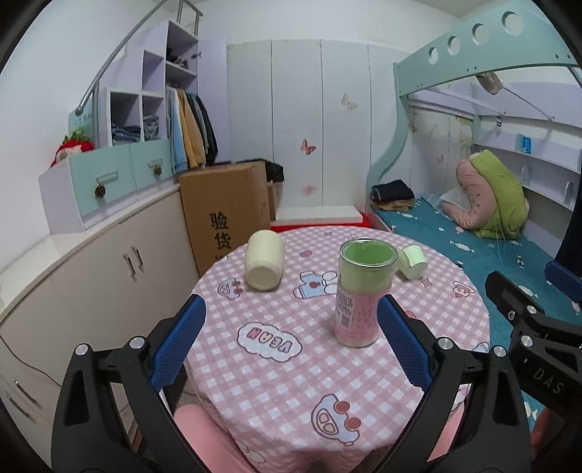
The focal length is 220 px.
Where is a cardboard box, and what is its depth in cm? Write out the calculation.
Pixel: (273, 197)
Opposite edges: (271, 181), (275, 220)
Apparent size = √((275 - 271)² + (220 - 181)²) = 39 px
Physical size ≈ 28.5 cm
Distance from the camera = focal length · physical size / apparent size = 220 · 28.5 / 39 = 160.8 cm
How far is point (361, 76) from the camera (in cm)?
139.5
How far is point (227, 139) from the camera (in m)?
1.597
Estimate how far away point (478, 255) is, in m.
0.899
